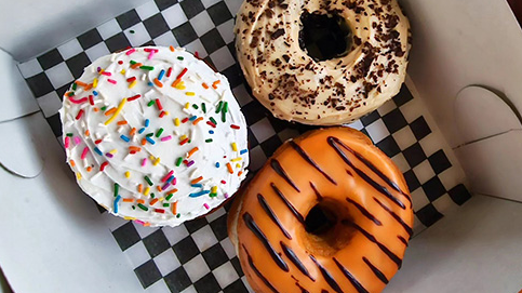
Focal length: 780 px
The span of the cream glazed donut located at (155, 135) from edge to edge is 9.0cm.
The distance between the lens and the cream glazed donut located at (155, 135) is 35.8cm.
